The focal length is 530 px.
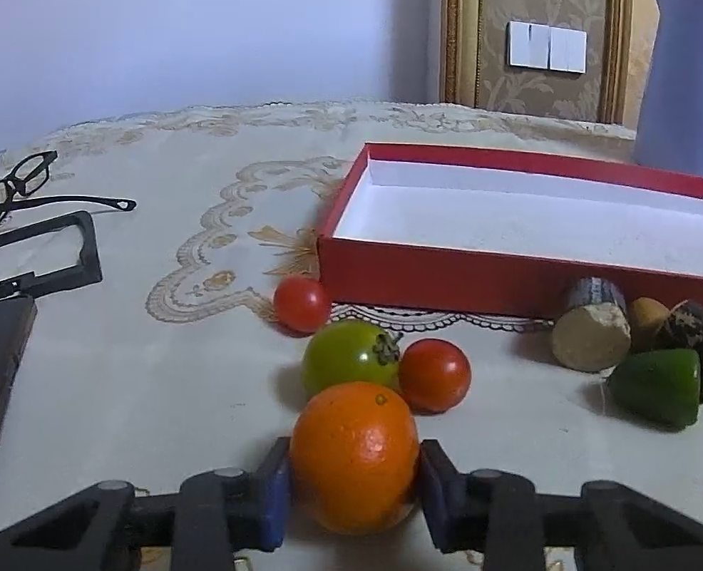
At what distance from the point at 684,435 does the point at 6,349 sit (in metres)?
0.308

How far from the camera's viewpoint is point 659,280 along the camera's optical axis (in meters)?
0.224

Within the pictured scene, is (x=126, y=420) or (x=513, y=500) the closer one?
(x=513, y=500)

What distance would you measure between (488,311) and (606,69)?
3.236 ft

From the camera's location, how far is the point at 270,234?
0.340 m

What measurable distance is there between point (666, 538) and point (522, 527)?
0.026 metres

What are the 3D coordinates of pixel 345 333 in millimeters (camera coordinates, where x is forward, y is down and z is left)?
(189, 17, 2)

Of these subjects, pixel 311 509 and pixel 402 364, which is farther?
pixel 402 364

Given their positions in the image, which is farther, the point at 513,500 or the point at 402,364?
the point at 402,364

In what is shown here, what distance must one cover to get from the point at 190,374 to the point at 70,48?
1006 millimetres

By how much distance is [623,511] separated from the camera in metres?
0.077

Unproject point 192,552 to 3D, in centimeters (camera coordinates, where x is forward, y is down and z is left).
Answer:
(7.0, 4.0, 2.4)

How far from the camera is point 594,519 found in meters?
0.077

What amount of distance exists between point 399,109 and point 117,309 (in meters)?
0.557

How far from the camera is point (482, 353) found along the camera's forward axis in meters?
0.230

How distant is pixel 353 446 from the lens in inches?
4.94

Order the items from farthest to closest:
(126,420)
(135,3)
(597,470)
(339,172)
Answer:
1. (135,3)
2. (339,172)
3. (126,420)
4. (597,470)

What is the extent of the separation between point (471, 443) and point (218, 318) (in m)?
0.136

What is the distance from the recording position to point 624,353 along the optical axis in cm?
20.6

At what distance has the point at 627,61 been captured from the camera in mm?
963

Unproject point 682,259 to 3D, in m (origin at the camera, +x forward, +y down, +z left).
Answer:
(0.314, -0.021, -0.226)

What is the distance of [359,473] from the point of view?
123mm

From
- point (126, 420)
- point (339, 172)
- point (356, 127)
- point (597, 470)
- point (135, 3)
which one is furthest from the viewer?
point (135, 3)
